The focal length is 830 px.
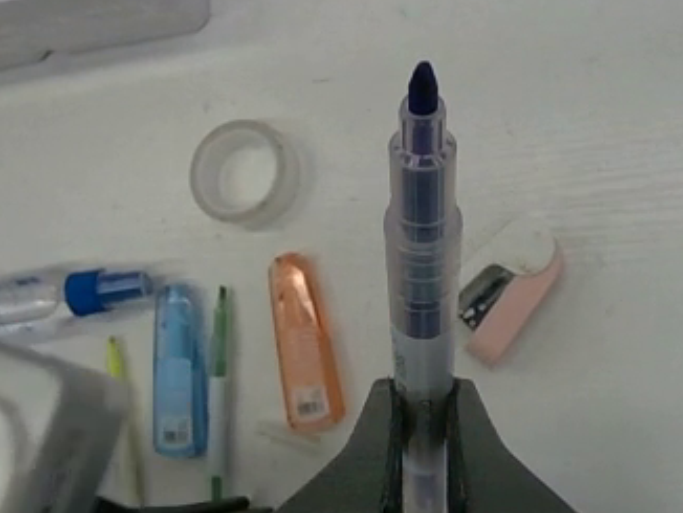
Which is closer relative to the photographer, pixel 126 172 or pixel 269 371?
pixel 269 371

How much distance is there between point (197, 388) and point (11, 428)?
23.7 cm

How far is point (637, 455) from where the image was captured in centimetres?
35.6

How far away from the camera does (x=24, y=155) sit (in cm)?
46.7

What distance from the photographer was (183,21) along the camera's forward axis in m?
0.430

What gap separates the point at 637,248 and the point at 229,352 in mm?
205

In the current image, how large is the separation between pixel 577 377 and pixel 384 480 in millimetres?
291

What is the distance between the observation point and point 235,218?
40.9cm

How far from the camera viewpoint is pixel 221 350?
1.364 feet

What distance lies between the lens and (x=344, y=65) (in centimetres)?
41.6

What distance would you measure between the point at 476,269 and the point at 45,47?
258 millimetres

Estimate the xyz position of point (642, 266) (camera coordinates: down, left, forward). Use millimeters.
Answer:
(5, -137, 363)

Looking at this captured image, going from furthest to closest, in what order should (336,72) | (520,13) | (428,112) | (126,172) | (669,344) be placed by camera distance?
(126,172), (336,72), (520,13), (669,344), (428,112)

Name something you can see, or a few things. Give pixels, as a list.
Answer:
- clear pen (422, 218)

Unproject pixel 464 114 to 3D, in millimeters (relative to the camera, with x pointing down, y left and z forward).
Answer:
(-68, -59, 395)

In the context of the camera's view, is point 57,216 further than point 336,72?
Yes

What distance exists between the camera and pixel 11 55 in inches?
18.02

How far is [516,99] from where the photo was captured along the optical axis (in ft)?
1.272
